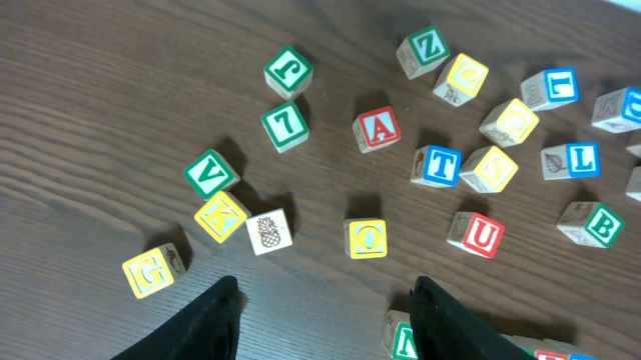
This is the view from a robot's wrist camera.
Question: how about pixel [406, 71], is it farther than 50 cm from the camera
(Y/N)
Answer: N

Question: how about pixel [255, 281], is it farther than 10 cm from the camera
(Y/N)
Answer: Y

Question: how about pixel [503, 295], is it farther than 14 cm from the camera
(Y/N)
Answer: Y

